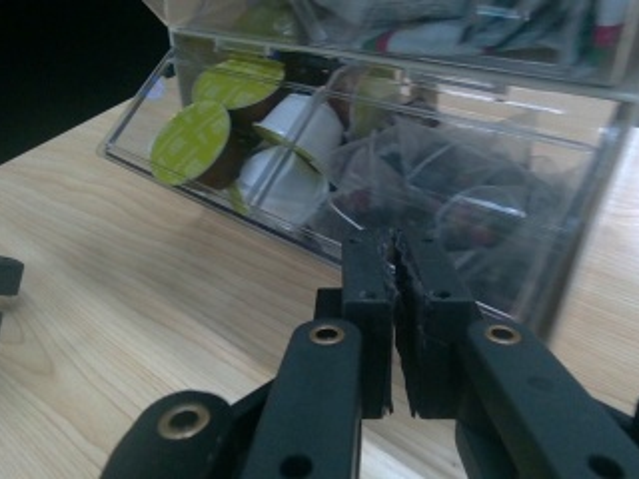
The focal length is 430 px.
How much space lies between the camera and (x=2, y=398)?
250mm

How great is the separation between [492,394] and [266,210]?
0.611 feet

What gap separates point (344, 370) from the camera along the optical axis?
0.209ft

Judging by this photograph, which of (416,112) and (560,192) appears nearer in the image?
(560,192)

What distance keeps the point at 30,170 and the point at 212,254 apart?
27.1 cm

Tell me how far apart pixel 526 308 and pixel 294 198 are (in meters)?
0.137

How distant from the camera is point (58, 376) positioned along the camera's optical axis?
0.836ft

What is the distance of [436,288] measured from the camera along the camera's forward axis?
0.079 meters

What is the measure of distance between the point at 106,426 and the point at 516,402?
0.229m

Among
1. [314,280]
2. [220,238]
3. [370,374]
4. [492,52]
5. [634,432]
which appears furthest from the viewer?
[220,238]

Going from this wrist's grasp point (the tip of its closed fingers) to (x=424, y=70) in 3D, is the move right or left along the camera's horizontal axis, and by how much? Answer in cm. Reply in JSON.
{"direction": "right", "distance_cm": 2.6}

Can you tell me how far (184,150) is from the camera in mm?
237

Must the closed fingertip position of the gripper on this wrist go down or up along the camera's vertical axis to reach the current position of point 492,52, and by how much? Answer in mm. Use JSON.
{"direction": "up", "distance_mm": 76}

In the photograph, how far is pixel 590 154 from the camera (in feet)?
0.485

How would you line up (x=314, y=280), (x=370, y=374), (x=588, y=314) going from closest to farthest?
(x=370, y=374)
(x=588, y=314)
(x=314, y=280)

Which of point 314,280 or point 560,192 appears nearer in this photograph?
point 560,192

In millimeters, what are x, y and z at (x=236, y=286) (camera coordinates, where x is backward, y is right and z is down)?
(-282, -52, 30)

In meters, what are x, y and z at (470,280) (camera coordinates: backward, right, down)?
(-0.174, 0.062, 0.017)

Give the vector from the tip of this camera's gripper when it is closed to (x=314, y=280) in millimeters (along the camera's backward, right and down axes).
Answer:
(-163, -20, 17)

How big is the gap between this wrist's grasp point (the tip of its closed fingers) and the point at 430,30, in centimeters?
10.6

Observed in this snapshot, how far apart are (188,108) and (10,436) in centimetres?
19.5

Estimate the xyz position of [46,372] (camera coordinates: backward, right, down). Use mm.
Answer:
(-258, -156, 76)

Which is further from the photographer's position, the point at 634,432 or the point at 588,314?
the point at 588,314

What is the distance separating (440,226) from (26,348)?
0.256m

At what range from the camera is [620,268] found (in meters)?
0.239

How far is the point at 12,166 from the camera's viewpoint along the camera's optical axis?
0.466m

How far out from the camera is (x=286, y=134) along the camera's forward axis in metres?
0.232
